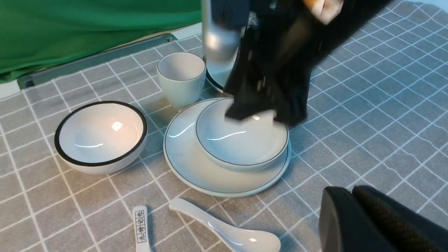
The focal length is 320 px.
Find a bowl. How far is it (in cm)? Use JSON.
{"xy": [100, 137], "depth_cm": 43.8}
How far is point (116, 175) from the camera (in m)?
0.428
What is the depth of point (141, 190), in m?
0.415
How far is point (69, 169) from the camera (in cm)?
43.0
